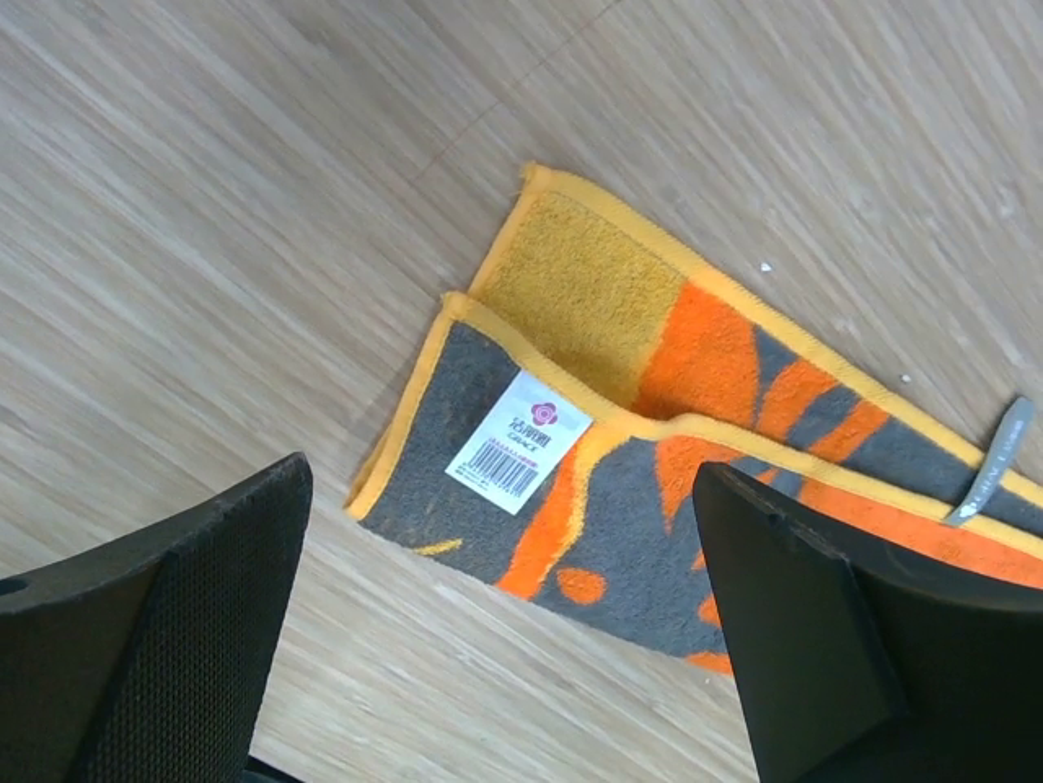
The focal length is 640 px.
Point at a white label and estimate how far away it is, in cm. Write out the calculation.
Position in the image: (533, 424)
Opposite edges: (485, 419), (551, 470)
Size in the image = sqrt((551 - 485)**2 + (470 - 419)**2) = 83 px
Physical size ~ 3.0 cm
Depth = focal length * physical size / size in the image = 640 * 3.0 / 83 = 23.1 cm
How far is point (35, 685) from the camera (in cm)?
6.2
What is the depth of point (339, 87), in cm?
19.7
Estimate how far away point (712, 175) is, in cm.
22.1
